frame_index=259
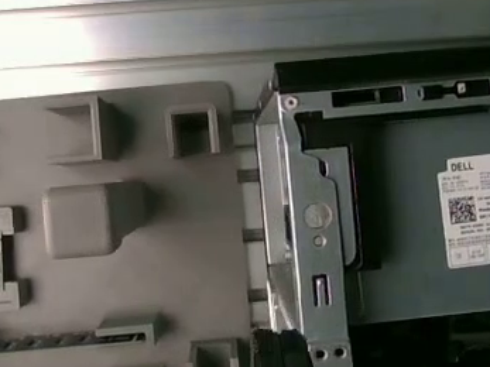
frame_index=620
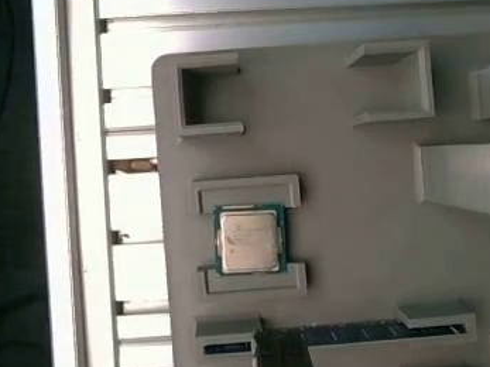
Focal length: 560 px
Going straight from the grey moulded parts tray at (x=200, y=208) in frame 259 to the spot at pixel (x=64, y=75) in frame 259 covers 5.0in.
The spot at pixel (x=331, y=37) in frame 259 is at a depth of 14.7in.
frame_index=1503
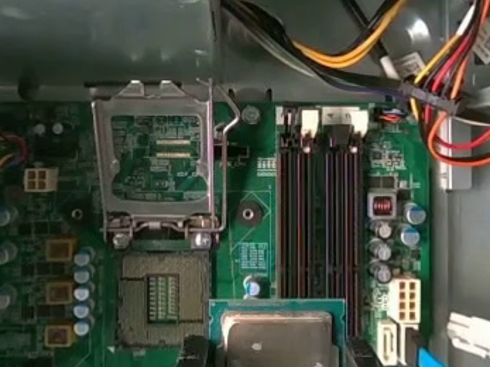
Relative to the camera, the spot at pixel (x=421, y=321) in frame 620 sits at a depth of 11.6in.
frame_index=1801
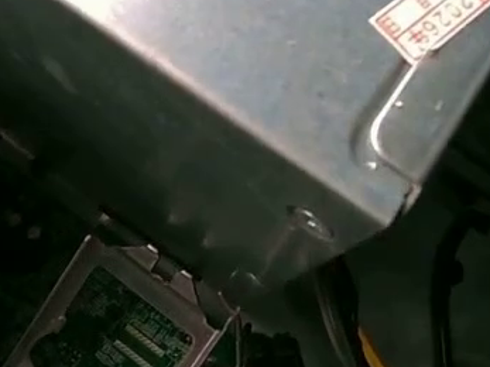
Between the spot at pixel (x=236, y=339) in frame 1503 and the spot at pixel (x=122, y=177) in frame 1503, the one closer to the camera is the spot at pixel (x=236, y=339) in frame 1503.
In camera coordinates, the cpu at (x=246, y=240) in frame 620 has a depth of 11.7in.
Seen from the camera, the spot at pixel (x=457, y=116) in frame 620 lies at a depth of 12.2in.
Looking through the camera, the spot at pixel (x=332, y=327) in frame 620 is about 12.4in away.
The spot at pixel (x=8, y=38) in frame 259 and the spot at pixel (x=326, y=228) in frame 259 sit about 10.9in from each other.
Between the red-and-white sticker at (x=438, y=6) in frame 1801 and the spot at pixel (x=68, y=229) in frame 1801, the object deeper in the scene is the spot at pixel (x=68, y=229) in frame 1801.
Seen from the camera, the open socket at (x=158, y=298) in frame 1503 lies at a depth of 9.7in.
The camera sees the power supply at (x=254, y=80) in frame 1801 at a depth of 2.1in.
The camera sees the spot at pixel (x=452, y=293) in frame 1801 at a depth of 8.1in.
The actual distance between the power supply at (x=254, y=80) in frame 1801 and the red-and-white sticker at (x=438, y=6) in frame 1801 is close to 0.9in.
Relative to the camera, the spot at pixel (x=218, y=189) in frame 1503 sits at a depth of 9.6in.
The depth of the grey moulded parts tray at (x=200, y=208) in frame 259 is 14.5in.
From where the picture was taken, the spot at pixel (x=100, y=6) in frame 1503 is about 4.8in away.
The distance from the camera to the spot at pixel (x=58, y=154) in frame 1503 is 9.5in.
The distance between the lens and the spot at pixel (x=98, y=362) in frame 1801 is 7.1in.
